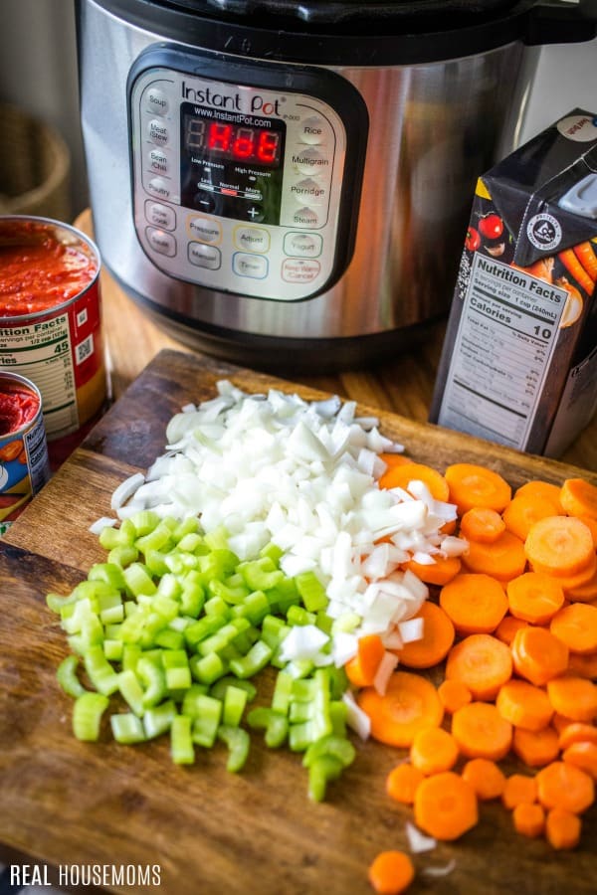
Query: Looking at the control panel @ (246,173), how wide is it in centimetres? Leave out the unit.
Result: 13.3
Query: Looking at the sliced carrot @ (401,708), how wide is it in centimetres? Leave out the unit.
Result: 3.3
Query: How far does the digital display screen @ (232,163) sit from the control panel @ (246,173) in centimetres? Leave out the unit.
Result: 0.9
